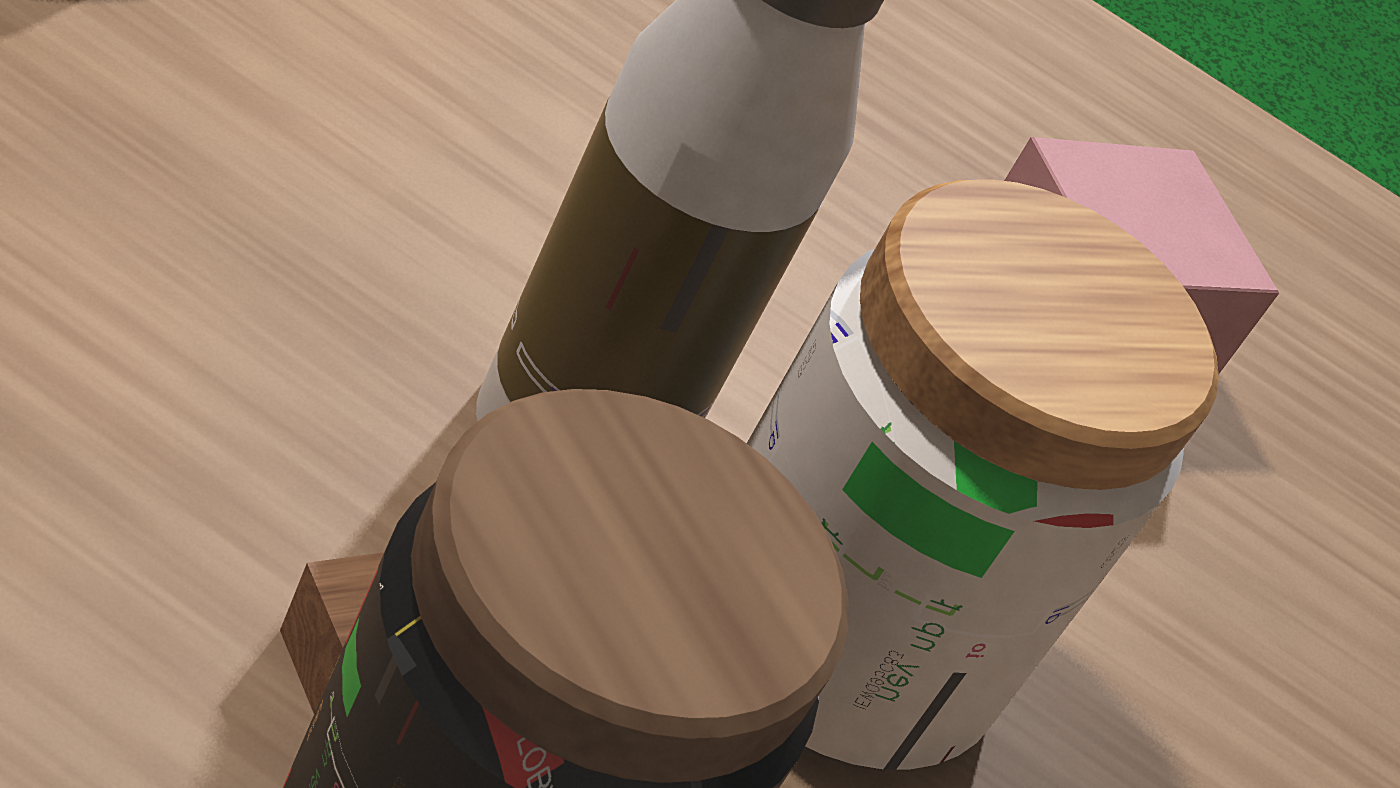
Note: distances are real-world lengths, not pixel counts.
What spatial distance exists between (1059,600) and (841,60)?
0.105 meters

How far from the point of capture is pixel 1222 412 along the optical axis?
0.591 meters

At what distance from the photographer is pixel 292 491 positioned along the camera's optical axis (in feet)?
1.522

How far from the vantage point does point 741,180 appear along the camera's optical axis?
1.400 feet

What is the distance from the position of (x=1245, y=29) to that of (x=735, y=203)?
185.2cm

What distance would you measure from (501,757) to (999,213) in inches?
6.07

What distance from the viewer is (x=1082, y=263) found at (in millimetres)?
434

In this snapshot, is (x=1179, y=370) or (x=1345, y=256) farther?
(x=1345, y=256)

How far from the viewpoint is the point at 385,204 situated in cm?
53.1

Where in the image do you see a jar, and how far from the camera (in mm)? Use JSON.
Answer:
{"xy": [587, 613], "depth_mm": 335}

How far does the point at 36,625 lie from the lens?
1.382ft

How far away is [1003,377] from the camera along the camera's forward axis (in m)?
0.402

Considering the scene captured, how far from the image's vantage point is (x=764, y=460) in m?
0.370

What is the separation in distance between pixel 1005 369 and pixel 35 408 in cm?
18.6

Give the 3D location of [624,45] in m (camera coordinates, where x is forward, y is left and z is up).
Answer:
(0.605, 0.019, 0.089)

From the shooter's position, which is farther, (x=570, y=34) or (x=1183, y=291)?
(x=570, y=34)

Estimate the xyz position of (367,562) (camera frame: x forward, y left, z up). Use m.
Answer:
(0.432, 0.060, -0.031)
